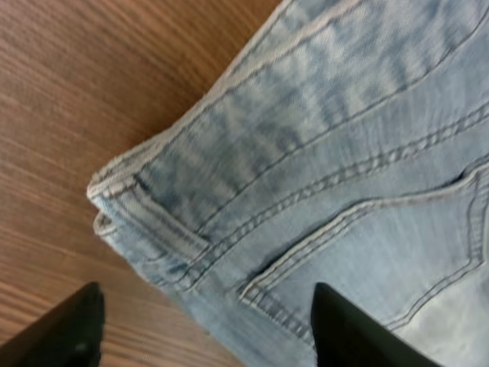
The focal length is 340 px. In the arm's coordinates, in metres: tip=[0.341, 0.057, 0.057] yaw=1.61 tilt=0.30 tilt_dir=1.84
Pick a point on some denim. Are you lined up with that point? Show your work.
Denim: pixel (346, 172)
Spot straight below the gripper: (182, 239)
Offset right in the image ≈ 0.069 m
Offset up in the image ≈ 0.017 m
Image right, in the arm's axes = (cos(yaw), sin(yaw)) = (cos(1.61), sin(1.61)) = (-0.039, 0.999)
Image up, in the arm's axes = (-sin(yaw), cos(yaw)) = (-0.999, -0.039)
Move = offset right × image right + offset up × image up = 0.069 × (-0.039, 0.999) + 0.017 × (-0.999, -0.039) = (-0.020, 0.068) m
New position = tip + move = (0.341, 0.057) + (-0.020, 0.068) = (0.321, 0.125) m
Length of the move = √((-0.020)² + 0.068²) = 0.071 m
Lined up (within 0.02 m)? 0.071 ≥ 0.02, so no
